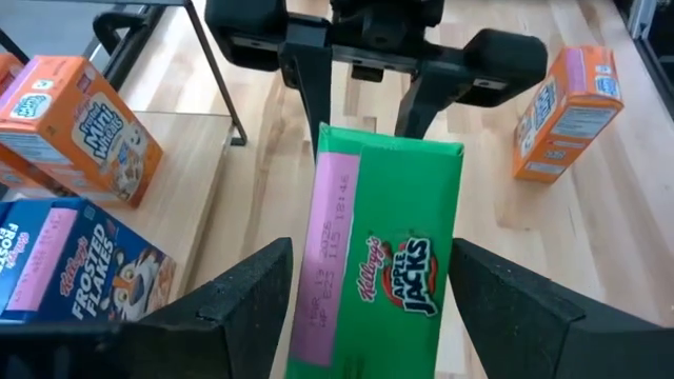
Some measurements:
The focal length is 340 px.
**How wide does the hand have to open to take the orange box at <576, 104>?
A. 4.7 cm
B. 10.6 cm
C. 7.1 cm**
C.

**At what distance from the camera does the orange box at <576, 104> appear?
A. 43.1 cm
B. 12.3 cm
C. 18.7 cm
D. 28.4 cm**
D.

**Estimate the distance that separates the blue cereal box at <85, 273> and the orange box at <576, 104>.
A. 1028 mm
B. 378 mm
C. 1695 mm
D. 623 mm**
B.

